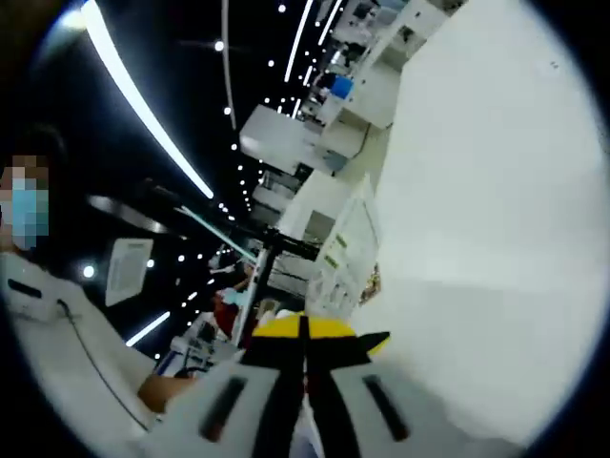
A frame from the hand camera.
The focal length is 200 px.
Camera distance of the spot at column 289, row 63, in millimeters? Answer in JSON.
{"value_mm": 3961}

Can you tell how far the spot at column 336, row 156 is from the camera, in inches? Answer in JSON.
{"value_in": 152.0}

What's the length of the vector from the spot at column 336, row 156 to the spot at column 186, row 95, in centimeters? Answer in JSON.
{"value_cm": 301.1}

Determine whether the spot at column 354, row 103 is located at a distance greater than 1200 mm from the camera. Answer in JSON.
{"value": true}

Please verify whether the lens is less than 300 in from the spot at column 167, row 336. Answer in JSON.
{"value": true}

